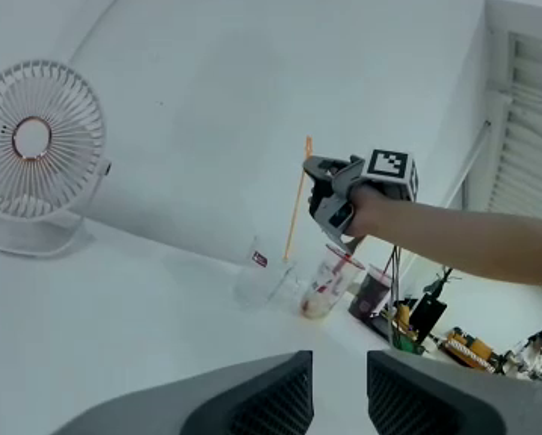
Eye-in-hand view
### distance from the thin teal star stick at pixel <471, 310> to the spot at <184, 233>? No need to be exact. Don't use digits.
Not visible

### For the log: distance between the spot at <456, 290> and the cup at pixel <260, 283>? No need to be exact. Don't use digits.
Four hundred ninety-three centimetres

### Give the depth of the orange stick relative to the camera. No need to be exact. Don't use digits.
Sixty-seven centimetres

